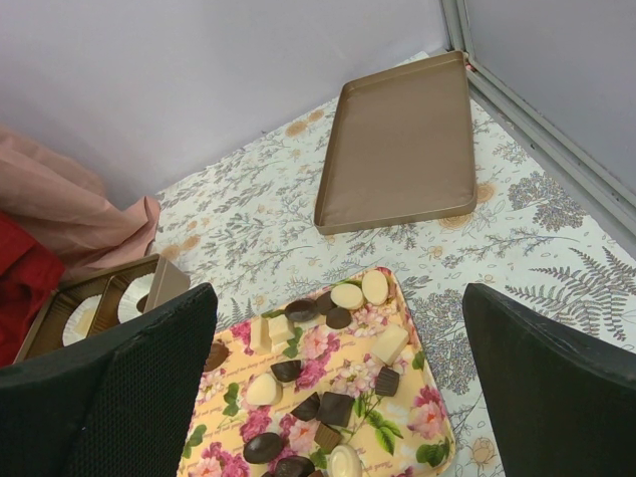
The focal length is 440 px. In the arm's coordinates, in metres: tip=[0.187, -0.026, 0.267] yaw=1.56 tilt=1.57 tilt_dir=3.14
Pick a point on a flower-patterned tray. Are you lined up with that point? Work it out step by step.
Flower-patterned tray: pixel (399, 434)
Going straight down, the gripper lands at: (466, 463)
Offset right in the picture ≈ -0.052 m
Offset up in the picture ≈ 0.027 m
Picture right, in the arm's axes = (cos(yaw), sin(yaw)) = (cos(1.56), sin(1.56)) = (0.011, 1.000)
Picture up, in the arm's axes = (-sin(yaw), cos(yaw)) = (-1.000, 0.011)
Move = offset right × picture right + offset up × picture up = -0.052 × (0.011, 1.000) + 0.027 × (-1.000, 0.011) = (-0.028, -0.052) m
New position = tip + move = (0.187, -0.026) + (-0.028, -0.052) = (0.159, -0.078) m
Distance to move = √((-0.028)² + (-0.052)²) = 0.059 m
Lined up (within 0.02 m)? 0.059 ≥ 0.02, so no
